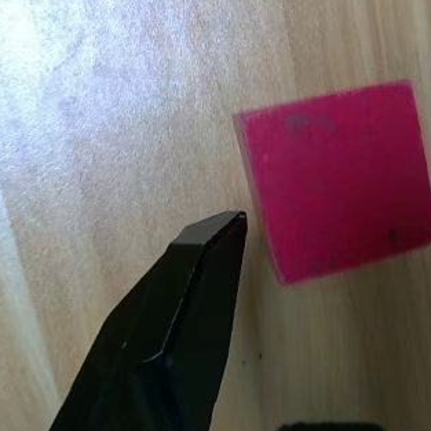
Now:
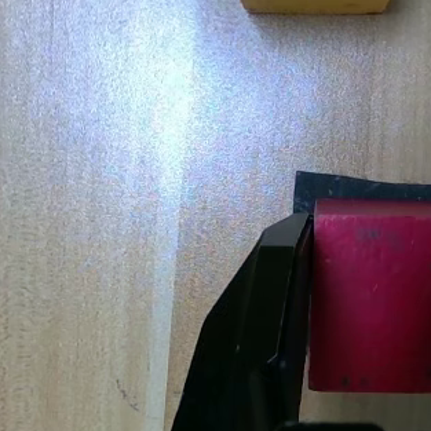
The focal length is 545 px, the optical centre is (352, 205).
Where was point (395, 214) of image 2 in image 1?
moved
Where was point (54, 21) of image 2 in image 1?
out of view
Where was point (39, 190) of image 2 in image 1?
out of view
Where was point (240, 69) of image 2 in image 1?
out of view
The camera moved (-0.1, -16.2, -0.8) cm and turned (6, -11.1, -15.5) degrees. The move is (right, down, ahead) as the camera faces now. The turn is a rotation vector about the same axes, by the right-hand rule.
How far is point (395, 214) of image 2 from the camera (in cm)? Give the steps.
Match in image 1: it moved, so can't triangulate
Estimated depth ≈ 13.1 cm
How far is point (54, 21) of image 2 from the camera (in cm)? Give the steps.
Match in image 1: out of view, so can't triangulate
Estimated depth ≈ 15.7 cm
